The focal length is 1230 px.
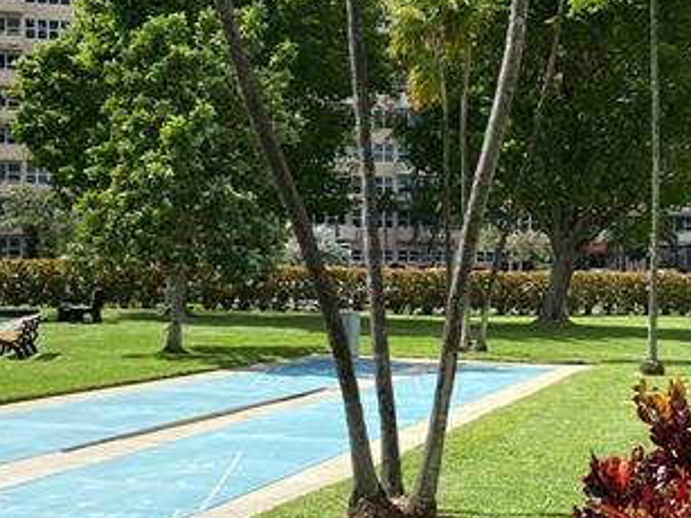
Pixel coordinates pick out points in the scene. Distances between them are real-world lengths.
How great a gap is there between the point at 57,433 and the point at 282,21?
25.2 meters

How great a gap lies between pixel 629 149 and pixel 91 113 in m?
16.5

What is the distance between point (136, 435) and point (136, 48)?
14987 mm

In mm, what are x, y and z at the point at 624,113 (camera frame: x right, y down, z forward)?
(7919, -4144, 34146)

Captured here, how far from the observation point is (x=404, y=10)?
27.4 metres

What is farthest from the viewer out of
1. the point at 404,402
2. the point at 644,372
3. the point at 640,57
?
the point at 640,57

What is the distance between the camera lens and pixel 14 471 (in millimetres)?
12469

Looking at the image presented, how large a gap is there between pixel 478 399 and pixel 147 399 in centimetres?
496

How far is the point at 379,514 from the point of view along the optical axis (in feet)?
30.5

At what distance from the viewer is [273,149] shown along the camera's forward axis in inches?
352

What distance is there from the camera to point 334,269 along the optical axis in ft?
157

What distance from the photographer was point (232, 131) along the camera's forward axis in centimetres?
2685

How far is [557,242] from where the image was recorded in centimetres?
3778

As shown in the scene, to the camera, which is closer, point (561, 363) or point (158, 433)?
point (158, 433)

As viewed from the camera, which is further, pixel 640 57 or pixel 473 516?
pixel 640 57

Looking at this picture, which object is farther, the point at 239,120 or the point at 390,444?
the point at 239,120

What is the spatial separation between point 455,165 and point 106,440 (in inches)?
1060

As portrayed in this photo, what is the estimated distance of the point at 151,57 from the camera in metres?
28.2

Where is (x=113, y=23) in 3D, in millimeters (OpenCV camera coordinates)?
(-6812, -7046, 38099)

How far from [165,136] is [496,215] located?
13.2 m

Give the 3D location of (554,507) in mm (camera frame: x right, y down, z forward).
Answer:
(1694, 2021, 9830)

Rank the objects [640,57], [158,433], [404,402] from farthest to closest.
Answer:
[640,57] → [404,402] → [158,433]

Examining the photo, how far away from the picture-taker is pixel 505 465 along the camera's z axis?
12101 millimetres
